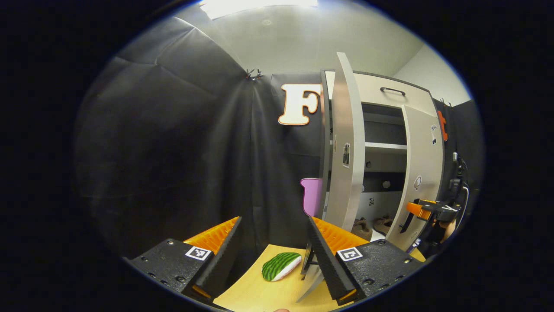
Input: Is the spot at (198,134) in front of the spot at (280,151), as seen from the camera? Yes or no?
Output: Yes.
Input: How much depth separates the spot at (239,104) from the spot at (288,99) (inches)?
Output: 3.4
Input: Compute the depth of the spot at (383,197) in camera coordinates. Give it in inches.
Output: 21.8
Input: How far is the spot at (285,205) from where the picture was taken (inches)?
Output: 27.3
